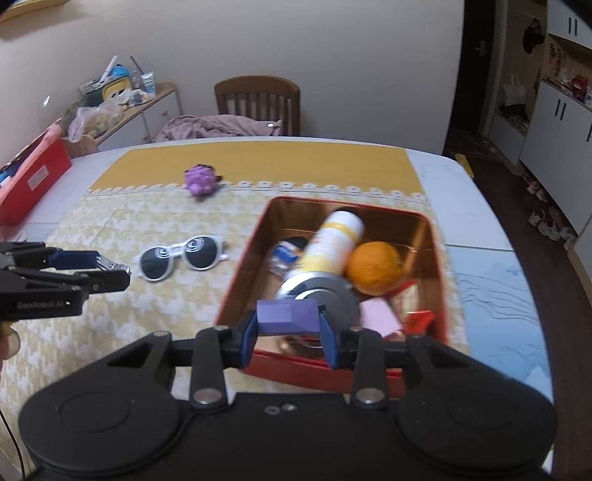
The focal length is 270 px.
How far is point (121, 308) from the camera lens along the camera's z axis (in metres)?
0.286

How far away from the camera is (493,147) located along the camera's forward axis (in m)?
2.055

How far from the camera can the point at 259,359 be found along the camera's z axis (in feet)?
0.637

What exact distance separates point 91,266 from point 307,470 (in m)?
0.273

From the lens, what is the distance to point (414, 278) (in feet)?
0.949

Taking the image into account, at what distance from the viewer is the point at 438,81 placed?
0.901 metres

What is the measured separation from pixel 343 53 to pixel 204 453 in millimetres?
1237

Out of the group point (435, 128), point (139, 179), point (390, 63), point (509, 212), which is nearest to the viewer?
point (139, 179)

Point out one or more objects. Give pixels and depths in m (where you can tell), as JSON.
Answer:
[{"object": "red tin box", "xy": [236, 296], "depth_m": 0.245}, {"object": "lidded jar", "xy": [318, 292]}, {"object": "yellow-white bottle", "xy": [329, 240], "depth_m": 0.272}, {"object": "purple block", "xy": [286, 317], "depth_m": 0.137}]

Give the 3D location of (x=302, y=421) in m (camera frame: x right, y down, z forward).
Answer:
(0.003, 0.035, 0.050)

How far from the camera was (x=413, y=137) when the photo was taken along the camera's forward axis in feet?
3.710

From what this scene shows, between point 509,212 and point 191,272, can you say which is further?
point 509,212

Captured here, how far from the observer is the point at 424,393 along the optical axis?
2.09 inches

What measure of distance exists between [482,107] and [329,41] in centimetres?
235.2

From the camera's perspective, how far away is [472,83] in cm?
193.5

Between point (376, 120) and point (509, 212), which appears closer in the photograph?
point (376, 120)

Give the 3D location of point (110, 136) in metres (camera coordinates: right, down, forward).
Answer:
(-0.599, -0.388, 0.716)

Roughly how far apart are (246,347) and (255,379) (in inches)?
6.04
